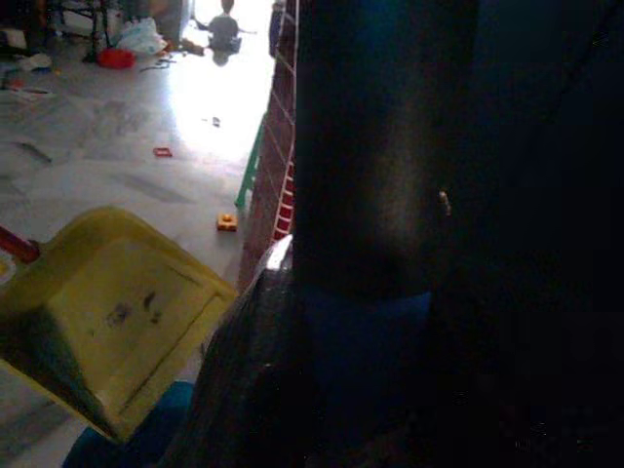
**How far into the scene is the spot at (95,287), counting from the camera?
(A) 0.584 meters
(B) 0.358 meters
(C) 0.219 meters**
(A) 0.584 meters

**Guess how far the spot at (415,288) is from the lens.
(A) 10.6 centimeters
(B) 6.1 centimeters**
(B) 6.1 centimeters

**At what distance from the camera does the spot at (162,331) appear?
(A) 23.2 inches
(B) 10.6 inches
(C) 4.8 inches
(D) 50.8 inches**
(A) 23.2 inches

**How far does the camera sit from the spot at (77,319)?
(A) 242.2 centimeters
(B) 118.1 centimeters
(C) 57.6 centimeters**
(C) 57.6 centimeters

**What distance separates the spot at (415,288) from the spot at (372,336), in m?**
0.010 meters

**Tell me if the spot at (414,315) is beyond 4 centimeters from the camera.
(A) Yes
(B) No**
(A) Yes

